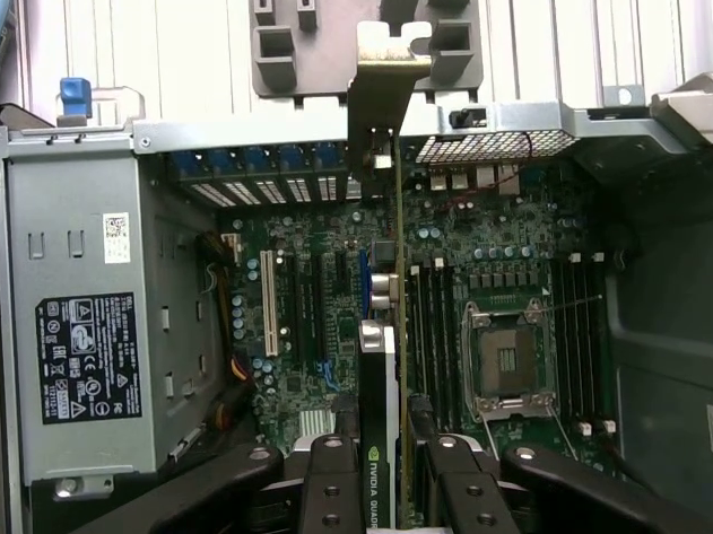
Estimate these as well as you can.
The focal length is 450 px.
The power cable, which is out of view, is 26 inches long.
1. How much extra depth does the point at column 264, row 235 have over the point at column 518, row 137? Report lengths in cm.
7.7 centimeters
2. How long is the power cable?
The power cable is 26 inches long.
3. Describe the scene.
A black gripper holds a graphics card upright above an open computer case. Below it is a green motherboard with expansion slots, memory slots and a processor socket. A grey metal housing with a black label sits on the left.
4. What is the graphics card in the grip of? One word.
Gripper
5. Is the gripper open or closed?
Closed on a graphics card
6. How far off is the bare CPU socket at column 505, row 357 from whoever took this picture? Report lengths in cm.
37.7 centimeters
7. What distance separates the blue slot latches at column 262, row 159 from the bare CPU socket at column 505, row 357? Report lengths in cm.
25.8 centimeters
